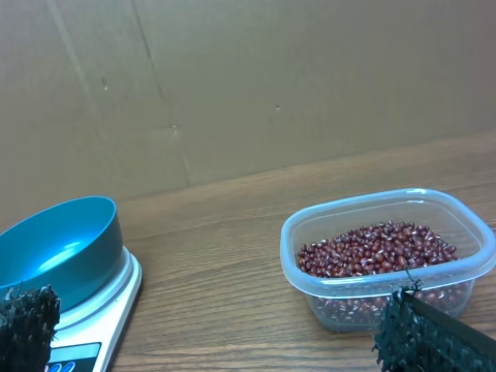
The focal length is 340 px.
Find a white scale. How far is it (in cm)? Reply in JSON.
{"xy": [92, 324], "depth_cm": 34.8}
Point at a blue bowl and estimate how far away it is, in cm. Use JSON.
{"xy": [59, 249], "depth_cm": 44.7}
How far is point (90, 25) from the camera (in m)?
0.561
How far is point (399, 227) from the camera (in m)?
0.319
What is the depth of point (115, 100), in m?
0.612
